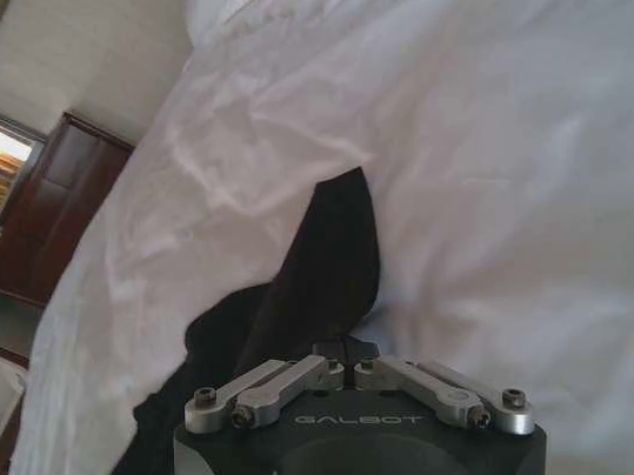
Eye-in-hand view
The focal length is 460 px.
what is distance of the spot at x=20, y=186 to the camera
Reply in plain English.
296.1cm, roughly.

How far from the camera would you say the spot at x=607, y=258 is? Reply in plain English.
Approximately 17.2cm.

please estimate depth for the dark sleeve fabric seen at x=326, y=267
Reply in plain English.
Its depth is about 31.4cm.

